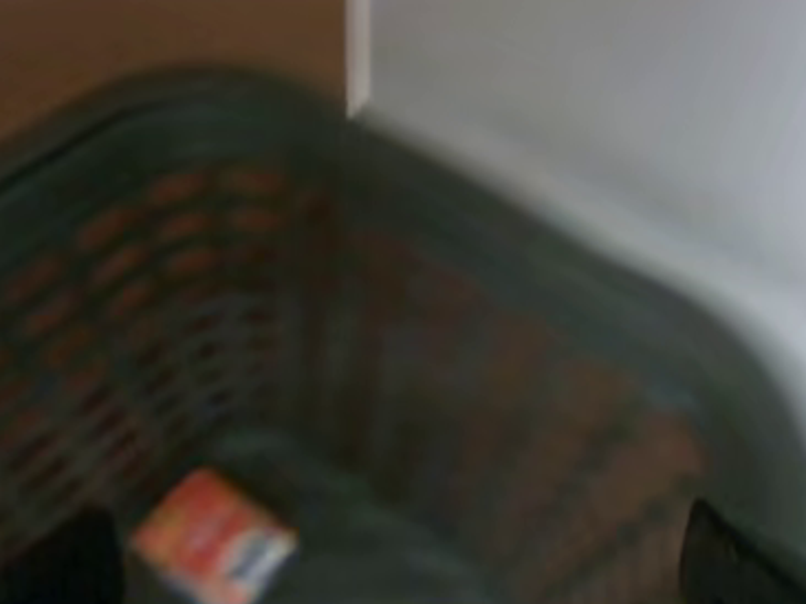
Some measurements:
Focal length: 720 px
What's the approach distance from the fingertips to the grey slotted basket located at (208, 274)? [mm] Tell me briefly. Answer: 262 millimetres in the pointing direction.
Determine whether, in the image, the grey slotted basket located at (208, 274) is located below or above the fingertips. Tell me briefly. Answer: In the image, the grey slotted basket located at (208, 274) is above the fingertips.
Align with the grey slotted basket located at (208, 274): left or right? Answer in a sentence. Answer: I'm going with left.
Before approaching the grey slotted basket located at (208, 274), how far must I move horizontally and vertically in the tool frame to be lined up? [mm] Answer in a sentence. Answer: Move the gripper 102 millimetres to the left and 82 millimetres down.
